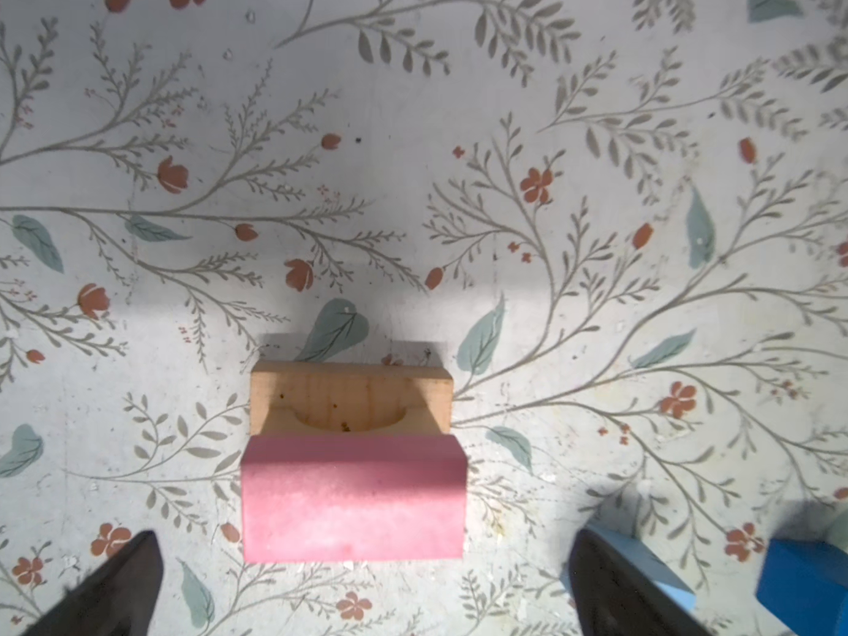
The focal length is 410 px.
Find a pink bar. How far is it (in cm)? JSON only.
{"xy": [366, 498], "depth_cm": 11.2}
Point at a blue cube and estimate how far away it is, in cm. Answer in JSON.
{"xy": [844, 608], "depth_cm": 16.2}
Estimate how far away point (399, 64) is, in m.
0.15
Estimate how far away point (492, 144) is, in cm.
15.6
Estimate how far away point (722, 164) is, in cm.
16.2
